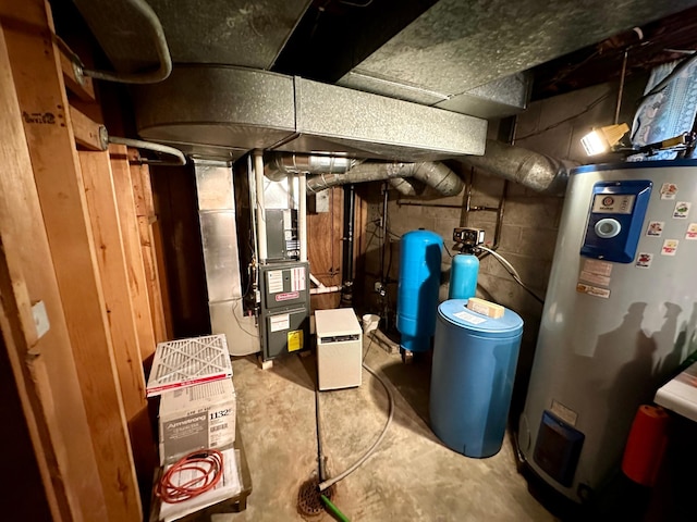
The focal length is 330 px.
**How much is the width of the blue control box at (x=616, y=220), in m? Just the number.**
0.23

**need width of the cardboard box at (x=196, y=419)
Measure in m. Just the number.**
0.34

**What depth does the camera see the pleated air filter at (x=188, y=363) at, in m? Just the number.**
1.70

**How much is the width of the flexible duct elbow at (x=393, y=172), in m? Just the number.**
0.21

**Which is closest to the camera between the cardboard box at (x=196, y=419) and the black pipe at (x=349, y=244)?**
cardboard box

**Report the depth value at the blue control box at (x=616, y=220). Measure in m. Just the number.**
1.36

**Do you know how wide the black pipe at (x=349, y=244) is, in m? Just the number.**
0.09

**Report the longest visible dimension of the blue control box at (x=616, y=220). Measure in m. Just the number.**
0.35

